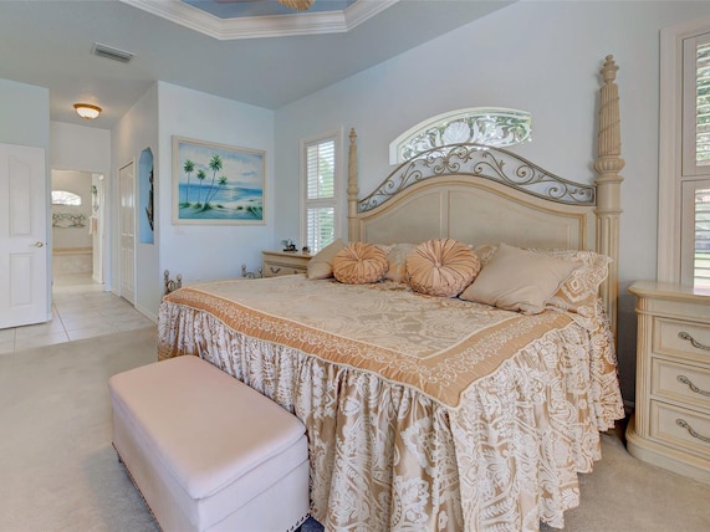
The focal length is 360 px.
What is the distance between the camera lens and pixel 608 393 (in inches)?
73.8

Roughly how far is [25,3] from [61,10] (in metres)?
0.22

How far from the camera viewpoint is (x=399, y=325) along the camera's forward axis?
1513 millimetres

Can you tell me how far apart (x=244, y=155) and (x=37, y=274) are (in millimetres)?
2942

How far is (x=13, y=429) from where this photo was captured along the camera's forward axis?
2092 mm

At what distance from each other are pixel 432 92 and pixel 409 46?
500mm

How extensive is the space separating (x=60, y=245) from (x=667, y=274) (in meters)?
11.9

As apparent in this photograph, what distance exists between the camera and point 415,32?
3055 mm

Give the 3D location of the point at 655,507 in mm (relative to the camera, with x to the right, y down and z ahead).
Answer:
(1251, 1006, 1482)

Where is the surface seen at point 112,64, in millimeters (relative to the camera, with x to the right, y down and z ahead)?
(-2492, -2076, 3716)

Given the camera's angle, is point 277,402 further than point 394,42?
No

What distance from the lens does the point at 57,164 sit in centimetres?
578

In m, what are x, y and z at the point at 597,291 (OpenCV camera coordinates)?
(1.37, 0.14, 2.02)

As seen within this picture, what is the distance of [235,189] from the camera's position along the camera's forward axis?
4.75 meters

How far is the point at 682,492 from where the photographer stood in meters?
1.56

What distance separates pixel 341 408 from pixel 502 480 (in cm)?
51

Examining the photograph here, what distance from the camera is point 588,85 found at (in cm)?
236

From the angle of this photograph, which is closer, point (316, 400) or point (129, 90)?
point (316, 400)

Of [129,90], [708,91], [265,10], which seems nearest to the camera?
[708,91]

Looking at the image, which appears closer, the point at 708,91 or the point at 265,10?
the point at 708,91

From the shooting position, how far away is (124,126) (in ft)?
17.8

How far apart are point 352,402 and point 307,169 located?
12.7 feet

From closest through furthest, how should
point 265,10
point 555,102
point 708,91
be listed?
point 708,91 < point 555,102 < point 265,10
